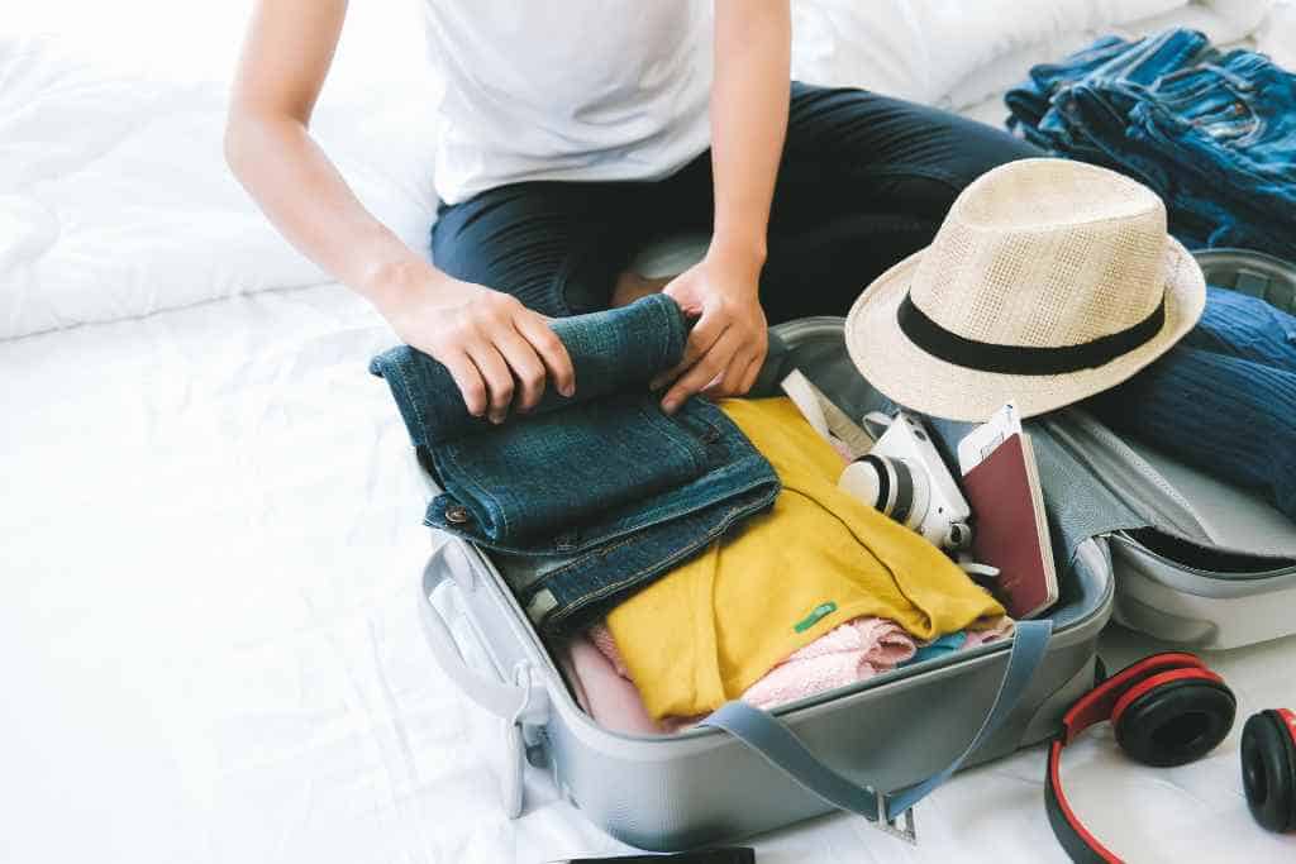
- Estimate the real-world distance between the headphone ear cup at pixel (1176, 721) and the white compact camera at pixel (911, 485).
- Around 0.23 m.
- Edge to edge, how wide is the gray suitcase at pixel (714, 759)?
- Around 0.38 m.
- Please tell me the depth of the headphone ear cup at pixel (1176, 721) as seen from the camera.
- Around 1.11 m.
